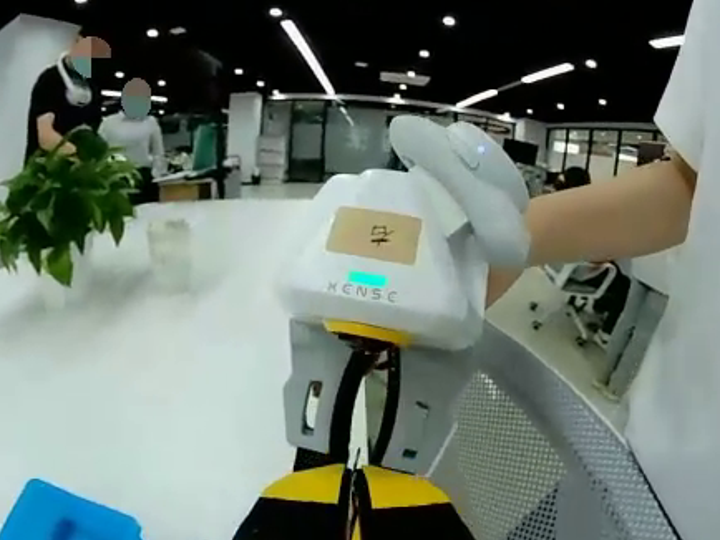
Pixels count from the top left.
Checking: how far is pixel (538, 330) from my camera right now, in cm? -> 211.8 centimetres
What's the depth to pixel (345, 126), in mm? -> 4935 millimetres
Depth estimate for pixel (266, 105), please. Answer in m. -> 4.793 metres
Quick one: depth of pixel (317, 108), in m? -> 4.857 metres
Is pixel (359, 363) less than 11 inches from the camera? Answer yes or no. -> Yes
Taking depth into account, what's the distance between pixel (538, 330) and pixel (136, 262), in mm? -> 2270 millimetres
